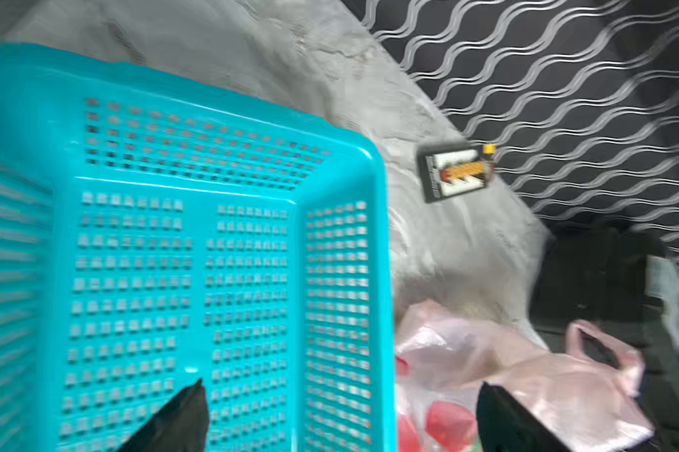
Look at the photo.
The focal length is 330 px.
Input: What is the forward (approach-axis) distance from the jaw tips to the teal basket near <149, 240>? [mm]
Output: The teal basket near <149, 240> is 170 millimeters ahead.
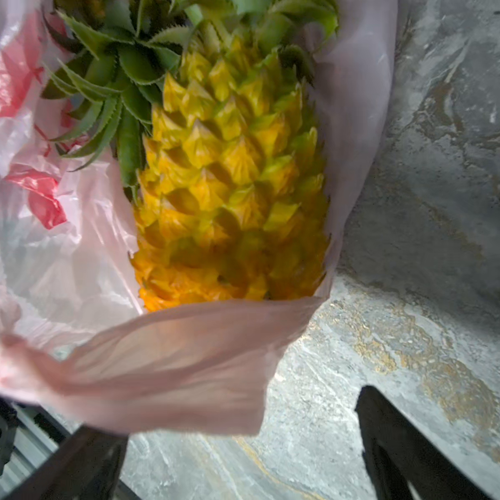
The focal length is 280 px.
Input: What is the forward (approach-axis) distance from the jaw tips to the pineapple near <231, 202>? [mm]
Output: The pineapple near <231, 202> is 36 millimeters ahead.
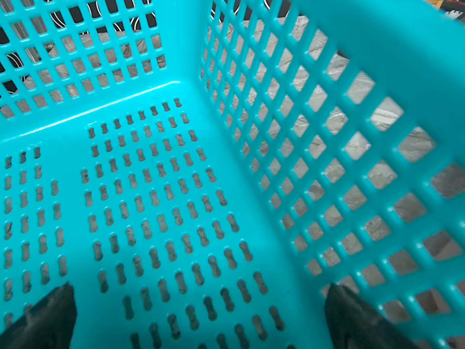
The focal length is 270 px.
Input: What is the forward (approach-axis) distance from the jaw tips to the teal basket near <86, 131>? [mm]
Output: The teal basket near <86, 131> is 123 millimeters ahead.
